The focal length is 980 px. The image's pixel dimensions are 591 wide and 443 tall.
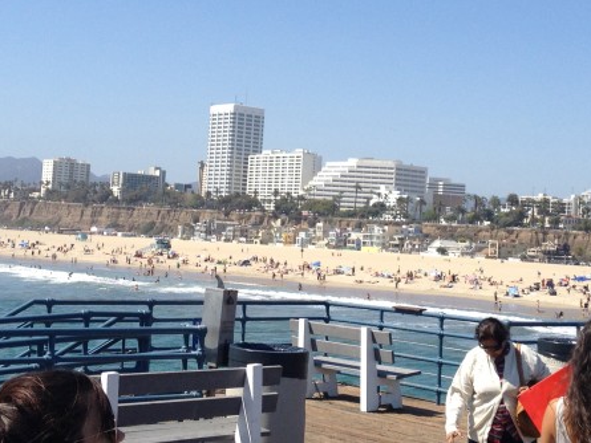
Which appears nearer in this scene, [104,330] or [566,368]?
[566,368]

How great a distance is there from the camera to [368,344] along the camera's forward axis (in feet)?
32.7

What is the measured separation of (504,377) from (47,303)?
15.1 ft

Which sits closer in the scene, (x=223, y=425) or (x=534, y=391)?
(x=534, y=391)

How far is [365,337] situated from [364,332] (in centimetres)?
6

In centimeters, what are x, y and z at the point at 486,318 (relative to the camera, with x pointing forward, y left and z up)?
(547, -107, -54)

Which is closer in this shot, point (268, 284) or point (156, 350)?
point (156, 350)

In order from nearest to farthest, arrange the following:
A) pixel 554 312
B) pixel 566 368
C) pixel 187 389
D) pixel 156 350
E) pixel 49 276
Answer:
pixel 566 368
pixel 187 389
pixel 156 350
pixel 554 312
pixel 49 276

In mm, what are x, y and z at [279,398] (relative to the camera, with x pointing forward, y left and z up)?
(5717, 92, -1030)

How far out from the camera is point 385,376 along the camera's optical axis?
9957 millimetres

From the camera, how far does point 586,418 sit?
269 centimetres

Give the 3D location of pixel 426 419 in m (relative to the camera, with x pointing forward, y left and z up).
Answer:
(9.58, -1.28, -1.94)

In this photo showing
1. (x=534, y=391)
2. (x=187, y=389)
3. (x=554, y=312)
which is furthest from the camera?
(x=554, y=312)

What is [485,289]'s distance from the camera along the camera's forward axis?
251 feet

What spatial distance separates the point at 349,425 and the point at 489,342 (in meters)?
3.95

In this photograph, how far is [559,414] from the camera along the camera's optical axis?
2.95m

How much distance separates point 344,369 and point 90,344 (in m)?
7.34

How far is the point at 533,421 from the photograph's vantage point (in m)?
3.58

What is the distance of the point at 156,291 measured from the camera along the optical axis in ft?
214

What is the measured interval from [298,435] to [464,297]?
6590 centimetres

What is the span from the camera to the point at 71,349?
834cm

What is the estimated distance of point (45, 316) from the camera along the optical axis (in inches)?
299

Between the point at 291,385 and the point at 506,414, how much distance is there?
124 cm
